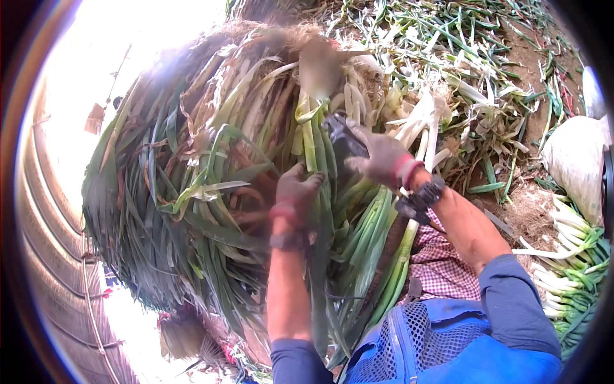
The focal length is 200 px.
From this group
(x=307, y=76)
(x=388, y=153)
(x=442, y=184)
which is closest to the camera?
(x=442, y=184)

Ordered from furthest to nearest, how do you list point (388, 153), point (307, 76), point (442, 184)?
1. point (307, 76)
2. point (388, 153)
3. point (442, 184)

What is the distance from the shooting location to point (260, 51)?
418 millimetres

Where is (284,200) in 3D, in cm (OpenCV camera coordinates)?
(-6.2, 0.9, 34.1)

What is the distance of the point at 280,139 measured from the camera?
0.51 m

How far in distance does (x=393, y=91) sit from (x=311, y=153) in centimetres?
31.2

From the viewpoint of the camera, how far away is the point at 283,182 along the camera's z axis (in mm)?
368

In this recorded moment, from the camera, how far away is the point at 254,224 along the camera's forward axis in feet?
1.51

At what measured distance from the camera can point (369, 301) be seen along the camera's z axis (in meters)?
0.41

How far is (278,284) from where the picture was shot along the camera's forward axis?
30.1 centimetres

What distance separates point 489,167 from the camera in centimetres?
61.6

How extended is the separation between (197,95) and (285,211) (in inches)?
15.76

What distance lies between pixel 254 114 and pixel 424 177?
39.2 centimetres

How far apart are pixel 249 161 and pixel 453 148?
1.844 feet

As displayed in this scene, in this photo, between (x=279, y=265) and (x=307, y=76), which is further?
(x=307, y=76)

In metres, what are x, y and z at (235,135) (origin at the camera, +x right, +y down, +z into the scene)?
(-0.170, -0.119, 0.353)

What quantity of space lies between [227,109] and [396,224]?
18.81 inches

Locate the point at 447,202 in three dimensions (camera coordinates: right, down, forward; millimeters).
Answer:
(196, 12, 256)

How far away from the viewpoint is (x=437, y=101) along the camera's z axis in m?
0.44

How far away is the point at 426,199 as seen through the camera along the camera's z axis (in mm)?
273

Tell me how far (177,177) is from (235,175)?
5.92 inches
